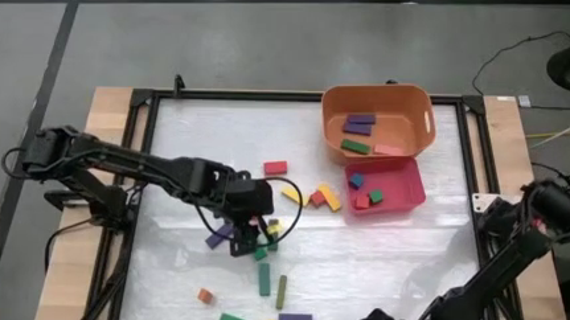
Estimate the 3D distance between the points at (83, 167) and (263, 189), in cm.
29.6
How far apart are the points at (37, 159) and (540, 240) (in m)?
0.79
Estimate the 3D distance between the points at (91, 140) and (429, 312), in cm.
61.6
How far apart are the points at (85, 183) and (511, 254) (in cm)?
75.6
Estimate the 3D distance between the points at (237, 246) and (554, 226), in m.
0.56
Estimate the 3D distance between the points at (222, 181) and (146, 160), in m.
0.13
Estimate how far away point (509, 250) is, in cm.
64.6
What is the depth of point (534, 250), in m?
0.63
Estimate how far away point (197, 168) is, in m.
0.72
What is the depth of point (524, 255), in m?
0.64
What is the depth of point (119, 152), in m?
0.68
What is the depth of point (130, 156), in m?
0.69
